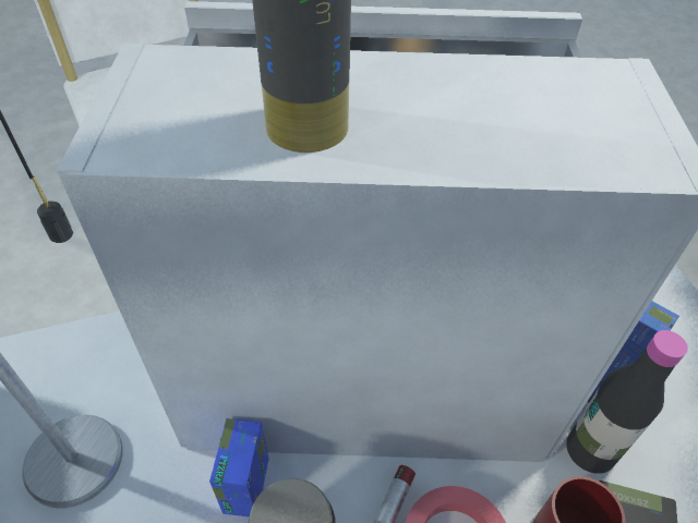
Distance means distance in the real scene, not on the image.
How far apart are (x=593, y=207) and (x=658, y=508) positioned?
0.461 metres

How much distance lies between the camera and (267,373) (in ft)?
1.929

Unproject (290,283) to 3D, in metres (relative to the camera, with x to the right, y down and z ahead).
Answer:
(-0.046, 0.018, 0.483)

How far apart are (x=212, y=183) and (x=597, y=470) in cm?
57.1

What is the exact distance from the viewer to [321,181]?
403 mm

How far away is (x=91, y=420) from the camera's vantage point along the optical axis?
2.414ft

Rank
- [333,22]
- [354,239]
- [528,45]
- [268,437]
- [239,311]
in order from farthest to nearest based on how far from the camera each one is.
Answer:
[268,437], [528,45], [239,311], [354,239], [333,22]

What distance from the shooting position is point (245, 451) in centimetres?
62.7

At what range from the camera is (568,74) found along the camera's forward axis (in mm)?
493

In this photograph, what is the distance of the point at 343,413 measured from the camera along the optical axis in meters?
0.646

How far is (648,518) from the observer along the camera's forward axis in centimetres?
68.3

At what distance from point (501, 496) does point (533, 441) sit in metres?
0.076

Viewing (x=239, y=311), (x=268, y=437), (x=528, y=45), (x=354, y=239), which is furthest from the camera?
(x=268, y=437)

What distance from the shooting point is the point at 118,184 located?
0.408 m

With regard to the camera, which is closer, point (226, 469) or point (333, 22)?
point (333, 22)

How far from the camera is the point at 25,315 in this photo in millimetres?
1736

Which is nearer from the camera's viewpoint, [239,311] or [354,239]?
[354,239]

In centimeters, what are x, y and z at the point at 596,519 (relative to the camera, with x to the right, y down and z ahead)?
(26.9, 28.1, 66.1)

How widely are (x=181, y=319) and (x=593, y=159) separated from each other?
1.157 ft

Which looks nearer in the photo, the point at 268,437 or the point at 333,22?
the point at 333,22

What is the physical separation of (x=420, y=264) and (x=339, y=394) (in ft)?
0.704

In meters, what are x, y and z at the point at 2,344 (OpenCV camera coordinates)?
(-0.468, 0.113, 0.820)

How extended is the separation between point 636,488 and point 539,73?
1.643ft
